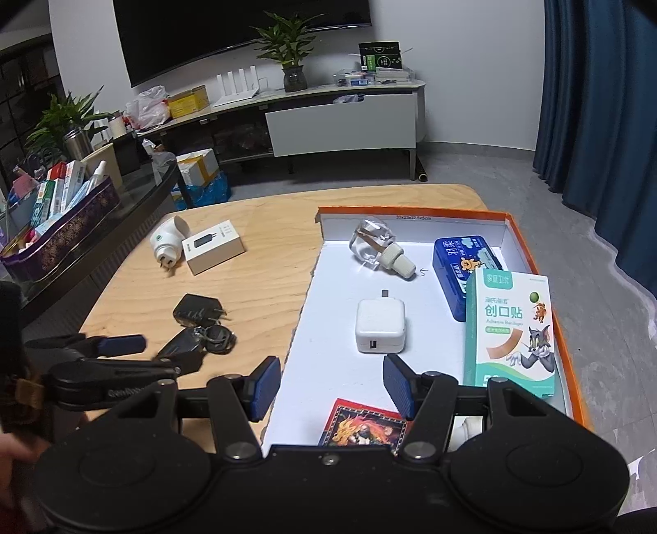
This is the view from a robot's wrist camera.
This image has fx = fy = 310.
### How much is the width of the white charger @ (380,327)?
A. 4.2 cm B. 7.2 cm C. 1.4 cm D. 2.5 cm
A

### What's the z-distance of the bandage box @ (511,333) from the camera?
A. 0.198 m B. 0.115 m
A

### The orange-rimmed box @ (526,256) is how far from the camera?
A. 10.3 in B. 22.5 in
A

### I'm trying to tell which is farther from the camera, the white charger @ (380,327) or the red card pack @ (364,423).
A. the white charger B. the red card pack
A

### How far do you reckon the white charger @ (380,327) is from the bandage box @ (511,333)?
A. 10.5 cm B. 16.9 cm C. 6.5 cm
A

